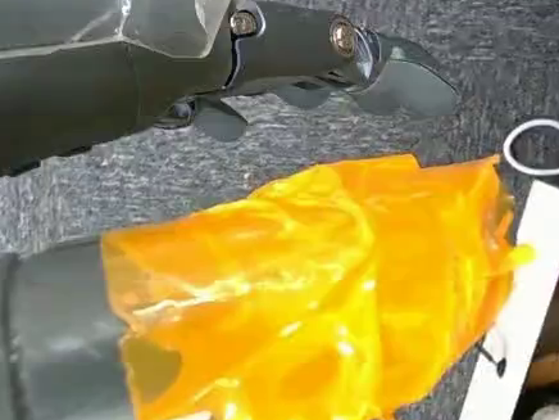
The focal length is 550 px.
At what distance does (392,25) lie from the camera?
2.226 ft

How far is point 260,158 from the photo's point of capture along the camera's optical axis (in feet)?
2.44

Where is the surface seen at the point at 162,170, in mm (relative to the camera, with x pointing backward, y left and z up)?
(-781, 161, 54)

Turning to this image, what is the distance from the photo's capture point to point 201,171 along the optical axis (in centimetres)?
76.6

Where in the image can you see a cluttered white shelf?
(519, 341)

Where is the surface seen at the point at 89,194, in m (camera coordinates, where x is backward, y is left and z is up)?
(-0.813, 0.273, 0.021)

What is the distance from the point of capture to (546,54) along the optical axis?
25.07 inches

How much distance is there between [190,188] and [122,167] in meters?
0.10

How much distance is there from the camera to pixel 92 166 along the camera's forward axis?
0.81 m

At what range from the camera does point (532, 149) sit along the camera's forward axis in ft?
2.13

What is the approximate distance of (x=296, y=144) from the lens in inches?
28.66

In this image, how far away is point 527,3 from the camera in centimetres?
63.6

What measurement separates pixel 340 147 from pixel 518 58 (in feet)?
0.78
